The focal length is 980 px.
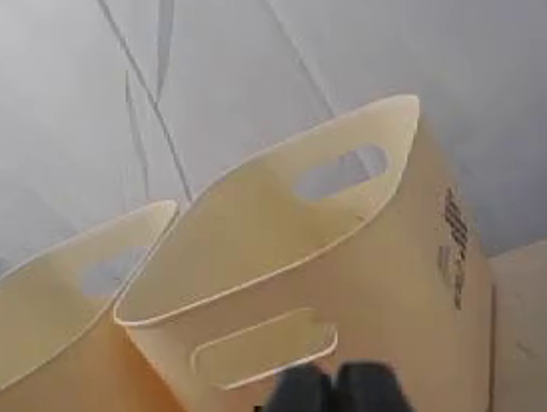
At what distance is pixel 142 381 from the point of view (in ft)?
1.887

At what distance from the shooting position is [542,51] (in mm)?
768

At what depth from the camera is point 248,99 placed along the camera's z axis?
0.869 metres

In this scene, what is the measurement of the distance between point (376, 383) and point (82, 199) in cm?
89.0

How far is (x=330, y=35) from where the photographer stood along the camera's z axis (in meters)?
0.817

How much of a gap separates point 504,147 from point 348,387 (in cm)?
73.3

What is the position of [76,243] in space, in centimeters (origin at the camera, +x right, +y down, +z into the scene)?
(-15.1, 2.8, 77.2)

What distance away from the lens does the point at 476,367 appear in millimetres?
532

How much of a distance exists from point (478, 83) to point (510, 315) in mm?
243

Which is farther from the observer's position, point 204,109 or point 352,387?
point 204,109

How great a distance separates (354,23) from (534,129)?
0.566 ft

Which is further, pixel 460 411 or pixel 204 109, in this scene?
pixel 204 109

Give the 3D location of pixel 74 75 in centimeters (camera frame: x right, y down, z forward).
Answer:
(-18.2, -12.0, 91.3)

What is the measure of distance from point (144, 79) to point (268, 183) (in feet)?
0.731

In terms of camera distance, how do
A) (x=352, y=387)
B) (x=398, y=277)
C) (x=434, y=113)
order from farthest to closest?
(x=434, y=113) > (x=398, y=277) > (x=352, y=387)

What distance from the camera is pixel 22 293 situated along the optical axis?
0.775 meters

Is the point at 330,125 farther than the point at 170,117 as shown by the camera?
No

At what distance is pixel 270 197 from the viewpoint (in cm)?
72.9

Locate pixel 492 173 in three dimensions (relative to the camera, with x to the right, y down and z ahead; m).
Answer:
(0.187, -0.028, 0.830)

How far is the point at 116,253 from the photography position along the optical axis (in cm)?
76.3

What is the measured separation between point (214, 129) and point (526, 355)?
41.0cm

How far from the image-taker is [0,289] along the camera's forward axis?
2.515 ft

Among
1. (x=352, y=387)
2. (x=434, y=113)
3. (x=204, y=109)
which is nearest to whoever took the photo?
(x=352, y=387)
